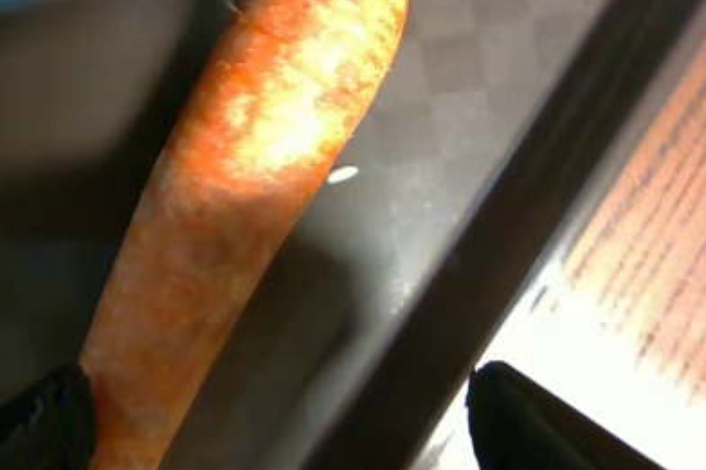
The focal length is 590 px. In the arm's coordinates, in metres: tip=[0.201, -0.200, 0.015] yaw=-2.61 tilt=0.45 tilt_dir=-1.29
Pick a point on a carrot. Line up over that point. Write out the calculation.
Carrot: pixel (303, 56)
Spot straight below the gripper: (259, 350)
Offset right in the image: about 0.004 m
Offset up in the image: about 0.054 m
Image right, in the arm's axes = (cos(yaw), sin(yaw)) = (cos(-2.61), sin(-2.61)) = (-0.862, -0.507)
Image up, in the arm's axes = (-sin(yaw), cos(yaw)) = (0.507, -0.862)
Move = offset right * image right + offset up * image up = 0.004 * (-0.862, -0.507) + 0.054 * (0.507, -0.862) = (0.024, -0.049) m
Target = tip + move = (0.201, -0.200) + (0.024, -0.049) = (0.225, -0.249) m
Length of the move = sqrt(0.024^2 + (-0.049)^2) = 0.055 m
Already lined up (within 0.02 m)? 0.055 >= 0.02, so no
